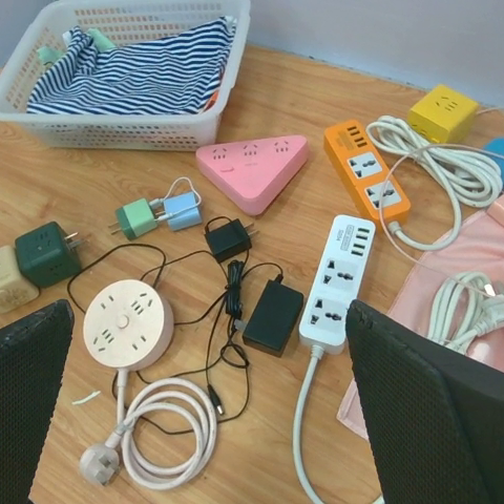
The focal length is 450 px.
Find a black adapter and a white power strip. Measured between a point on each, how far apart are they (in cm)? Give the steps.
Black adapter: pixel (278, 307), depth: about 49.1 cm
White power strip: pixel (334, 288), depth: about 49.2 cm
Difference across the image: about 6.4 cm
Depth difference = 49.2 - 49.1 = 0.1 cm
Total distance = sqrt(difference across the image^2 + depth difference^2) = sqrt(6.4^2 + 0.1^2) = 6.4 cm
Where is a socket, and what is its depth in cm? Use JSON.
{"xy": [251, 167], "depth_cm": 58.0}
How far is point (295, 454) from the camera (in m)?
0.440
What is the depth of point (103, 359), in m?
0.493
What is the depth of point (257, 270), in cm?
55.2
